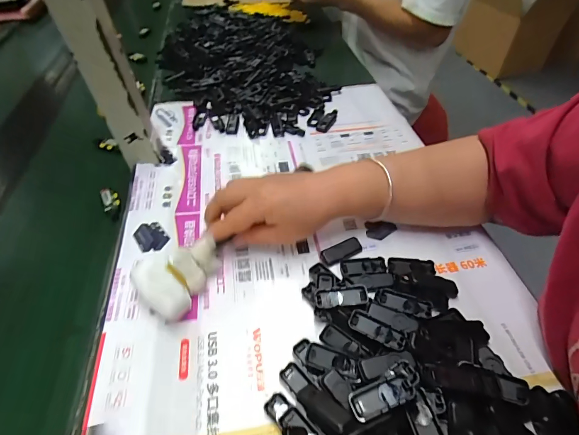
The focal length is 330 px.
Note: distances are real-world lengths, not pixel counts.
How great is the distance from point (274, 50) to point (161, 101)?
259 mm

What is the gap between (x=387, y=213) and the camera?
0.349m

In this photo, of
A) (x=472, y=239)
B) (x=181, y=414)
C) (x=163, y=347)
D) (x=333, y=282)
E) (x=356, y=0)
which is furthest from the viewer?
(x=356, y=0)

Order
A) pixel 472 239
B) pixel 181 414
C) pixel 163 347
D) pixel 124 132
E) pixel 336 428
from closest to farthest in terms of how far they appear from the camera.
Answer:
1. pixel 336 428
2. pixel 181 414
3. pixel 163 347
4. pixel 472 239
5. pixel 124 132

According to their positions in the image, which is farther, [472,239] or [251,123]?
[251,123]

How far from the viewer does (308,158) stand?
1.517 ft

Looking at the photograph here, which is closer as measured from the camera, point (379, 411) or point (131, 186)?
point (379, 411)

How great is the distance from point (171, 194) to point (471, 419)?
365 mm

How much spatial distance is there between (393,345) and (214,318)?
158mm

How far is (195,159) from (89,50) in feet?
0.553

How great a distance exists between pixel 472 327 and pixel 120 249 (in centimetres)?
34.8

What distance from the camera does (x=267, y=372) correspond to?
0.897ft

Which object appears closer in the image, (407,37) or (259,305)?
(259,305)

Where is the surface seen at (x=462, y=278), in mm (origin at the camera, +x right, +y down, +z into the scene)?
(181, 64, 348)

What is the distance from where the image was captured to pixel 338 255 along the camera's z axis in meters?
0.343

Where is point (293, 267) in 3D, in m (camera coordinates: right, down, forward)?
(0.005, 0.052, 0.344)

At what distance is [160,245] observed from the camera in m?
0.360

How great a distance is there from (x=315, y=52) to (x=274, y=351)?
0.621 m

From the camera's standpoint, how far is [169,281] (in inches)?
11.73

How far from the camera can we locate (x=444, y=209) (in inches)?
13.75

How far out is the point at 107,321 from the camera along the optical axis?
300mm

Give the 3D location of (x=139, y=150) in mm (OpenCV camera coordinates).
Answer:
(-189, -85, 419)

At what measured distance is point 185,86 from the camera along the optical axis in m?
0.588
